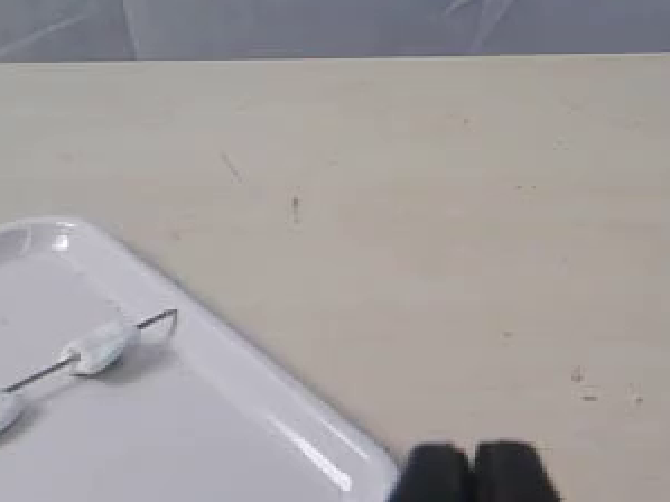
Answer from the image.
The z-distance from the camera to the point at (520, 476) is 11 cm.
The z-distance from the camera to the point at (265, 377) is 42 cm.
The z-distance from the camera to the point at (422, 182) is 55 cm.
The z-distance from the camera to the point at (550, 285) is 47 cm.
The z-distance from the camera to the point at (66, 97) is 67 cm.
The z-distance from the camera to the point at (391, 25) is 82 cm.
The point at (265, 377) lies at a distance from the point at (520, 476) of about 31 cm.
